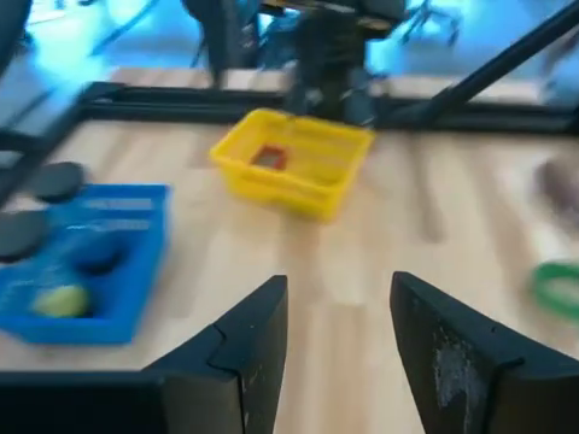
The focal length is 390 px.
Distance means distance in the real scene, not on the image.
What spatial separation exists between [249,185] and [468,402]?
378mm

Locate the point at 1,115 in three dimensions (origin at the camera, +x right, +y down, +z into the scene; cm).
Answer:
(-168.5, -59.8, 235.6)

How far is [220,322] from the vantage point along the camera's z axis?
0.075 metres

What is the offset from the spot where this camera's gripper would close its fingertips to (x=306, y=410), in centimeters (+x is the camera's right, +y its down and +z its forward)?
(-0.2, 12.0, 17.2)

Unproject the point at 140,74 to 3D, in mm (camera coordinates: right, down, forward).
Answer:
(-256, -246, 684)

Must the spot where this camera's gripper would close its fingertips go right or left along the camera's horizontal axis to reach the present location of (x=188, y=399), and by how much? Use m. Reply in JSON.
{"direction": "left", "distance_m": 0.025}

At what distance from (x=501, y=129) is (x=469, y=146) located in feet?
0.197

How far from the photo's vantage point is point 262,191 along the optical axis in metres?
0.428

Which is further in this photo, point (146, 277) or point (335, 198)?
point (335, 198)

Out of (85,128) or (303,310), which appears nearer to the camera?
(303,310)

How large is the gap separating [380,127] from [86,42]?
10.944 feet

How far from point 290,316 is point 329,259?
7.5 centimetres

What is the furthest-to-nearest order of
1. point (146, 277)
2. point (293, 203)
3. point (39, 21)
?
point (39, 21)
point (293, 203)
point (146, 277)

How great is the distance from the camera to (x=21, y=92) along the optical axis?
2.554 metres

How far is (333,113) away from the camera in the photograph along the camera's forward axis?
525 mm

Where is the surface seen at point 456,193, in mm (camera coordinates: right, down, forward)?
(197, -28, 451)

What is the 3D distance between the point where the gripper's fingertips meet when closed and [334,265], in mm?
272

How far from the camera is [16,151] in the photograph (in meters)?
0.500

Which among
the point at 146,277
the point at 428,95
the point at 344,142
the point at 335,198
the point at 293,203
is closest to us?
the point at 146,277

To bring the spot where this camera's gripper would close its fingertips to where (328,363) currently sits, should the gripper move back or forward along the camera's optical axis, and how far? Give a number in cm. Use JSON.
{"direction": "forward", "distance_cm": 19.7}

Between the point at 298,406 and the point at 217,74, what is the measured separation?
0.249m

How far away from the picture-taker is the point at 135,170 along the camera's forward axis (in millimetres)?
498

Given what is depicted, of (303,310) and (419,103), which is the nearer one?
(303,310)

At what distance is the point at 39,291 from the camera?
0.336 meters

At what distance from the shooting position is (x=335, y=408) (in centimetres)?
28.0

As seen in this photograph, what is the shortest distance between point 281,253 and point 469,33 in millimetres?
3570

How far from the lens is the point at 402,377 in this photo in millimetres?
295
